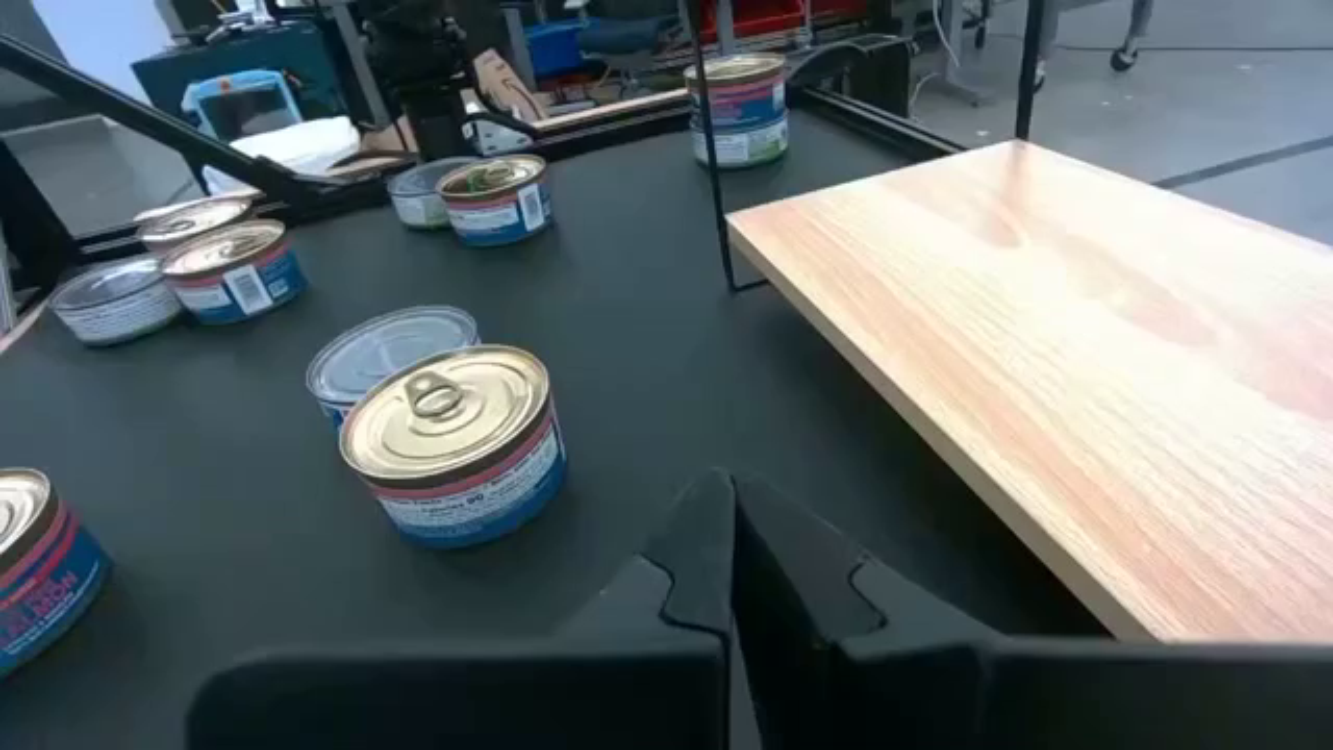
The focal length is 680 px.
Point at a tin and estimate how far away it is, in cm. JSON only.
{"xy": [450, 444], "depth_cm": 25.2}
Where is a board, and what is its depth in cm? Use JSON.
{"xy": [1079, 321], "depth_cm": 25.8}
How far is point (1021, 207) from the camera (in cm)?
34.5
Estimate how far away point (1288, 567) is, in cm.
16.1
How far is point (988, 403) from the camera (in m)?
0.229
